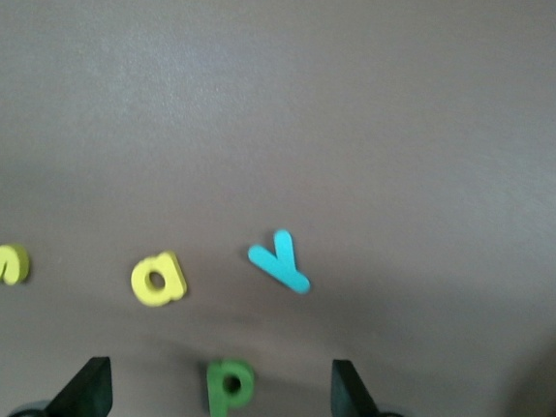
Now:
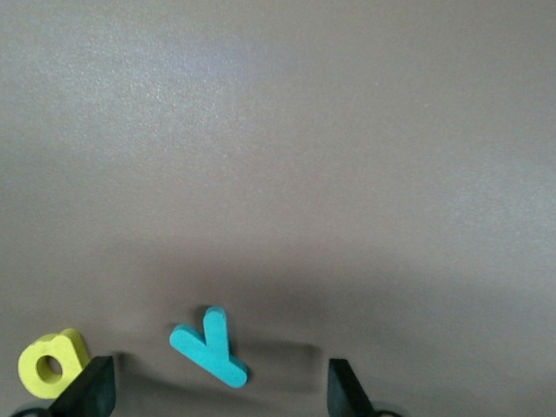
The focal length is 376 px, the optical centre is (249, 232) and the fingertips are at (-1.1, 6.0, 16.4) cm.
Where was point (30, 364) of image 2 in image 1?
[140, 277]
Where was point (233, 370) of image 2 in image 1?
[299, 277]
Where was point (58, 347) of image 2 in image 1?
[162, 265]
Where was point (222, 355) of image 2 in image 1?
[290, 266]
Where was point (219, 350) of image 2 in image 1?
[287, 262]
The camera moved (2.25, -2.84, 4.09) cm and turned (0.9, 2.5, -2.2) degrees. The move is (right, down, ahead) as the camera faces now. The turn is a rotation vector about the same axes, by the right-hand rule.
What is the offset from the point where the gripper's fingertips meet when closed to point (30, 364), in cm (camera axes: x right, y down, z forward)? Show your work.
Same point in image 1: (140, 277)
Lens distortion: small
Corrected for the turn = (140, 277) rotated by (-0.9, -2.5, 2.2) degrees = (120, 279)
Disparity in x = 120 - 30 = 90 px
Pixels from centre = 120 - 249 = -129 px
Depth = (focal length * move right - pixels from centre * move ahead) / disparity = (376 * 2.25 - (-129) * 4.09) / 90 = (846 - (-527.61)) / 90 = 1373.61 / 90 = 15.3 cm
Right of the camera ~ -9.1 cm
Down from the camera ~ 5.4 cm
From the fingertips = (right, down, depth) - fingertips = (-9.1, 5.4, 15.3) - (-1.1, 6.0, 16.4) = (-8.0, -0.6, -1.1) cm
Between the fingers? no
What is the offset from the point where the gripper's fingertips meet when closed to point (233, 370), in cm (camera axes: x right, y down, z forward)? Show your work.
Same point in image 1: (299, 277)
Lens distortion: small
Corrected for the turn = (299, 277) rotated by (-0.9, -2.5, 2.2) degrees = (281, 284)
Disparity in y = 284 - 370 = -86 px
Pixels from centre = 284 - 232 = 52 px
Depth = (focal length * move down - pixels from centre * move ahead) / disparity = (376 * (-2.84) - 52 * 4.09) / (-86) = (-1067.84 - 212.68) / (-86) = -1280.52 / (-86) = 14.9 cm
Right of the camera = (x - centre x) * depth / focal length = (233 - 249) * 14.9 / 376 = -0.6 cm
Down from the camera = (y - centre y) * depth / focal length = (370 - 232) * 14.9 / 376 = 5.5 cm
From the fingertips = (right, down, depth) - fingertips = (-0.6, 5.5, 14.9) - (-1.1, 6.0, 16.4) = (0.5, -0.5, -1.5) cm
Between the fingers? yes
